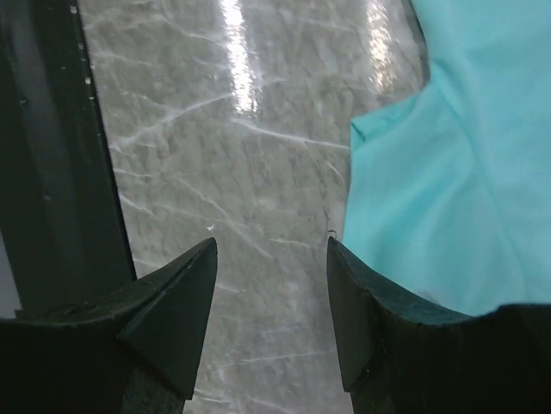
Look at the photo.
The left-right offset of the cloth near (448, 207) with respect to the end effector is 119 millimeters right.
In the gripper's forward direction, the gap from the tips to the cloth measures 66 millimeters.
